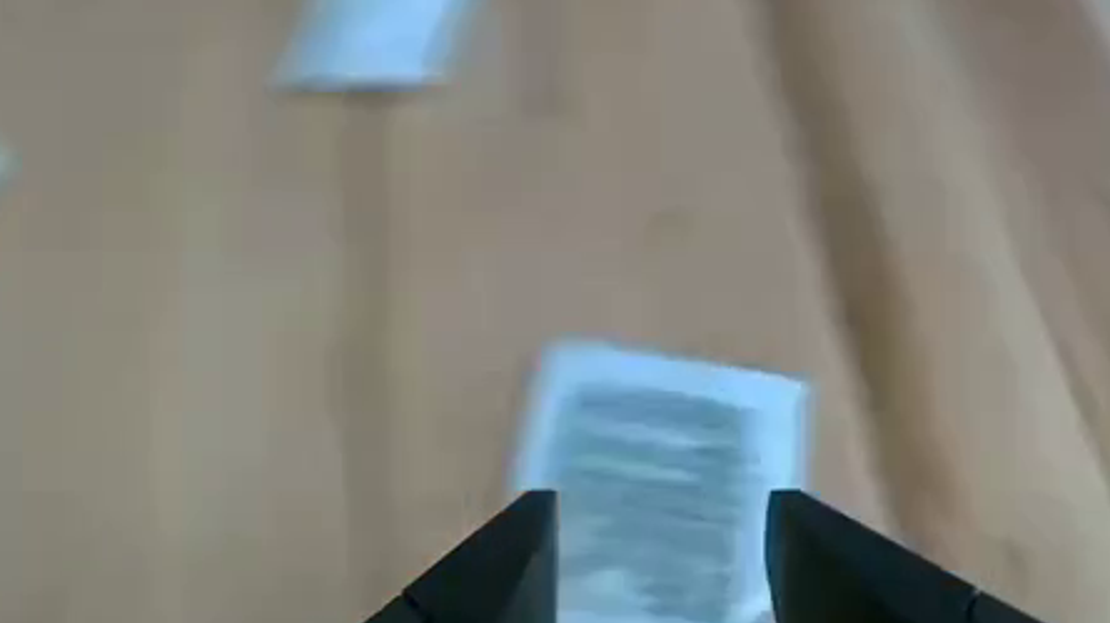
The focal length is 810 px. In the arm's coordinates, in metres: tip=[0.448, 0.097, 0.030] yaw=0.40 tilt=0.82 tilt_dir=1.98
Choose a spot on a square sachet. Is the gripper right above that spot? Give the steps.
Square sachet: at (654, 507)
Where the gripper would land: (656, 578)
Offset right in the picture ~ -0.001 m
Offset up in the picture ~ 0.013 m
Picture right, in the arm's axes = (cos(yaw), sin(yaw)) = (cos(0.40), sin(0.40)) = (0.921, 0.389)
Picture up, in the arm's axes = (-sin(yaw), cos(yaw)) = (-0.389, 0.921)
Move = offset right * picture right + offset up * picture up = -0.001 * (0.921, 0.389) + 0.013 * (-0.389, 0.921) = (-0.006, 0.012) m
New position = tip + move = (0.448, 0.097) + (-0.006, 0.012) = (0.442, 0.109) m
Distance to move = sqrt((-0.006)**2 + 0.012**2) = 0.013 m
Lined up (within 0.02 m)? 0.013 < 0.02, so yes
